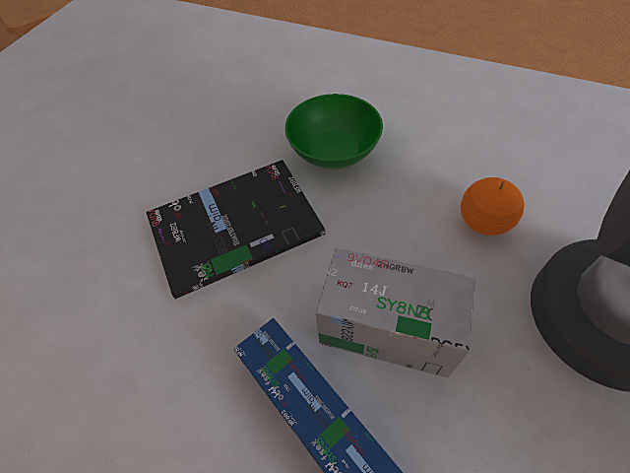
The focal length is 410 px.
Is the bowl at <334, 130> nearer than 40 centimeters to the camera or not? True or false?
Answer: False
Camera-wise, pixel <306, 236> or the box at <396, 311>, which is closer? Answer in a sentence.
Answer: The box at <396, 311> is nearer.
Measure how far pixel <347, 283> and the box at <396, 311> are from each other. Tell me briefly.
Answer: Roughly 4.6 centimeters.
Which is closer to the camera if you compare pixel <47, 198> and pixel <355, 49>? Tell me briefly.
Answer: Pixel <47, 198>, I think.
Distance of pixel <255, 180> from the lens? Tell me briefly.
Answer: 50.9 centimeters.
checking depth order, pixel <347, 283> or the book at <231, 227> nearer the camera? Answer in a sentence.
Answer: The nearer one is pixel <347, 283>.
